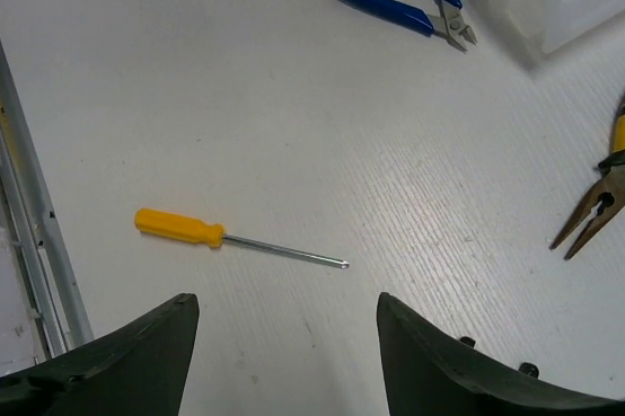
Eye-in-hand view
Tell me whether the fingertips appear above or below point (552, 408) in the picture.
above
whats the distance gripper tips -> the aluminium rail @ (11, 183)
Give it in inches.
roughly 14in
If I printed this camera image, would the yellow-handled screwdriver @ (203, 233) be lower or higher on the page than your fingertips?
higher
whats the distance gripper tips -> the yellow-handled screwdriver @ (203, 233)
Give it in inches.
roughly 8in
